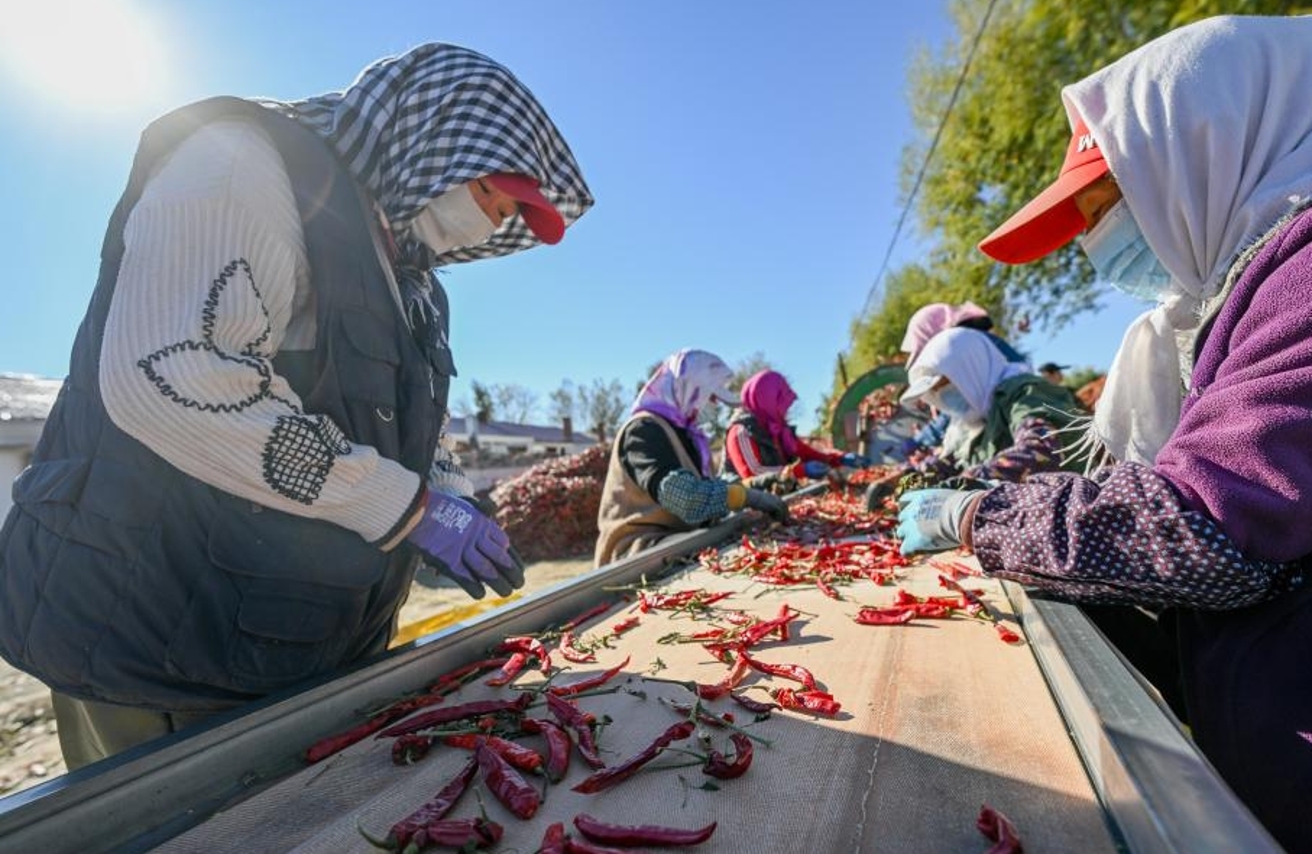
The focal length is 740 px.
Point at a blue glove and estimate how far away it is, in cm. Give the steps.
Pixel: (466, 546)
Edge pixels: (424, 510), (521, 586)
Size in pixels = √((521 − 424)² + (586 − 510)²) = 123 px
Real size ≈ 14.3 cm
Distance = focal length × real size / size in pixels = 740 × 14.3 / 123 = 86.0 cm
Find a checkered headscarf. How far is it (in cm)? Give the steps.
Pixel: (443, 139)
Edge pixels: (269, 104), (590, 194)
Size in pixels = √((590 − 269)² + (194 − 104)²) = 333 px
Real size ≈ 38.9 cm
Distance = focal length × real size / size in pixels = 740 × 38.9 / 333 = 86.4 cm
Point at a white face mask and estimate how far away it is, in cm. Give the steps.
Pixel: (452, 222)
Edge pixels: (410, 229), (486, 216)
Size in pixels = √((486 − 410)² + (229 − 216)²) = 77 px
Real size ≈ 9.9 cm
Distance = focal length × real size / size in pixels = 740 × 9.9 / 77 = 95.1 cm
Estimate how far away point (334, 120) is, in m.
0.820
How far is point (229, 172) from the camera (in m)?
0.675
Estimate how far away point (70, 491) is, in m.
0.648
